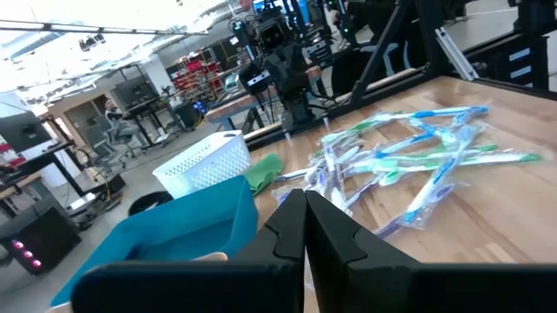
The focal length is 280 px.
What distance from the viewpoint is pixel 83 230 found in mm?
3622

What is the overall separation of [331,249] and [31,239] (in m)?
3.979

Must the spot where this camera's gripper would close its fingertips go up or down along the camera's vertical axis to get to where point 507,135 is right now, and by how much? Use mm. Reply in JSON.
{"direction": "up", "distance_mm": 53}

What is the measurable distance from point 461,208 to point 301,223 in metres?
0.308

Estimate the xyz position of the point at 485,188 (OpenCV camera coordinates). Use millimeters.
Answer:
(237, 33, 322)

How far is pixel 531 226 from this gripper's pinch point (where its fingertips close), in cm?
27.2

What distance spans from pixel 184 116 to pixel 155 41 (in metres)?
1.313

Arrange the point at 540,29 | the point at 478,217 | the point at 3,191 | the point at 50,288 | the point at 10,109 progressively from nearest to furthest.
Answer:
the point at 478,217 → the point at 540,29 → the point at 50,288 → the point at 3,191 → the point at 10,109

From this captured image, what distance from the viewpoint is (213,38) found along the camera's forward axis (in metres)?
4.789

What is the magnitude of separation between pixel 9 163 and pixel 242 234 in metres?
4.166

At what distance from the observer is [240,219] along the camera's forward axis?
1.235 feet

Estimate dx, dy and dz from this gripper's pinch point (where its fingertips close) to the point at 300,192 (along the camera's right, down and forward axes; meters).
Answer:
(-0.003, -0.007, -0.006)

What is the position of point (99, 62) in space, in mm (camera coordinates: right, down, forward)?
(-2983, -1605, 4599)

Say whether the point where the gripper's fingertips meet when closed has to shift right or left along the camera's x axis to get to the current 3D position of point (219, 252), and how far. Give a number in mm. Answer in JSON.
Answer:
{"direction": "left", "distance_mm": 76}

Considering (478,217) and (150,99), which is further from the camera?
(150,99)

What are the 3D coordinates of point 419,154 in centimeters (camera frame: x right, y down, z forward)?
(20.6, -0.7, 41.4)

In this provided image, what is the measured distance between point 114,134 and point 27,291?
2.790m

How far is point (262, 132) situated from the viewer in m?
0.836

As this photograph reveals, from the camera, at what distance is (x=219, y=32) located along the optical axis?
4762 millimetres

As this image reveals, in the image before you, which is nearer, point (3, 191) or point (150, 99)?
point (3, 191)

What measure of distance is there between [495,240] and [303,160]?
37.5 cm

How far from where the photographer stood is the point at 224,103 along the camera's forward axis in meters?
1.835

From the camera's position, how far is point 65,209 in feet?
12.172

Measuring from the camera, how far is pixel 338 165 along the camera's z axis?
1.578 ft

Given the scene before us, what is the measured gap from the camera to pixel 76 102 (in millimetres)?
4609

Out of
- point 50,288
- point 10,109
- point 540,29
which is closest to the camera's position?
point 540,29
